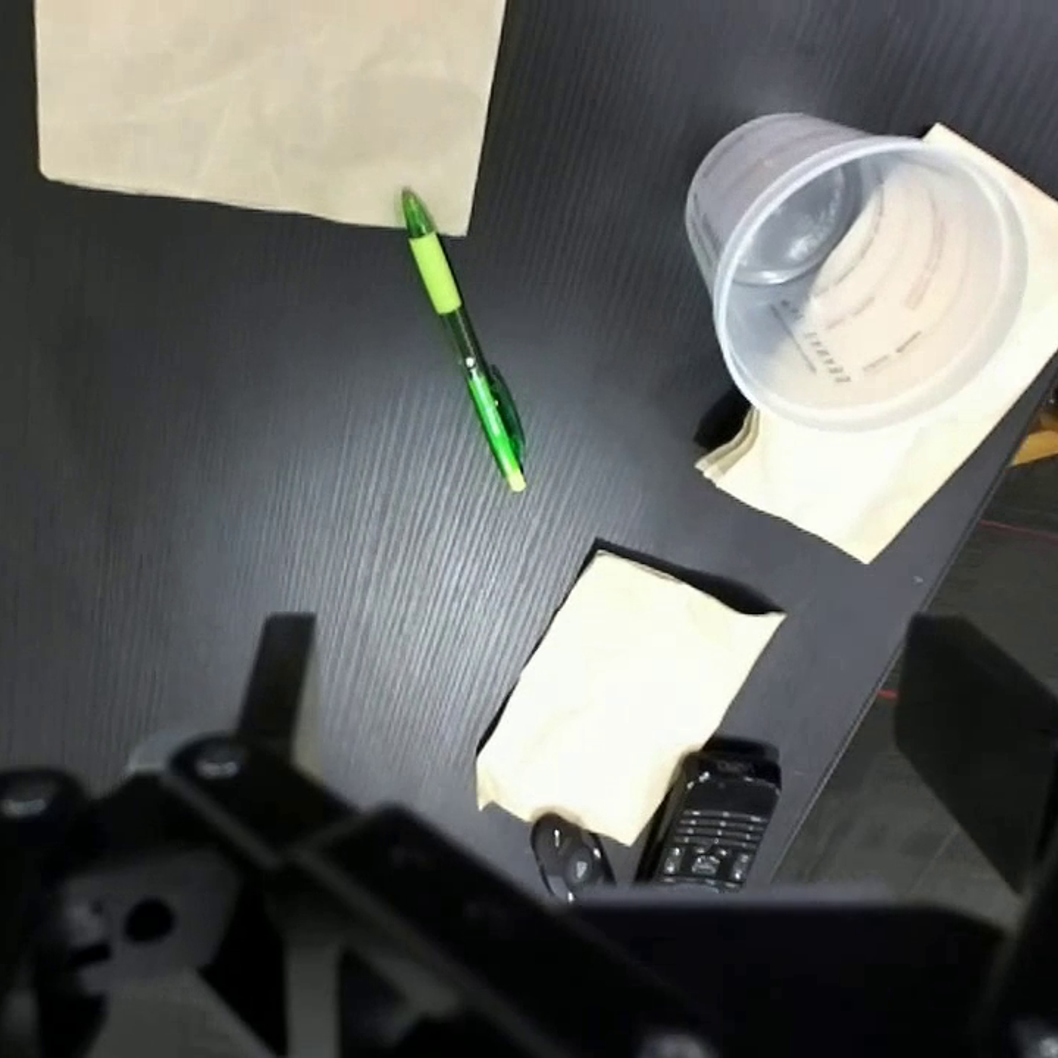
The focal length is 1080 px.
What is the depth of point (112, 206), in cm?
42.8
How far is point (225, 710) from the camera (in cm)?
56.2
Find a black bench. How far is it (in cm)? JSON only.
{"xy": [160, 366], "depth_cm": 46.2}
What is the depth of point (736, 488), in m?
0.48
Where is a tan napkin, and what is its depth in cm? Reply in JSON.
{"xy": [260, 102], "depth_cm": 40.7}
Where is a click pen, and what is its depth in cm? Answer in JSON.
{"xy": [460, 338], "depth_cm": 44.8}
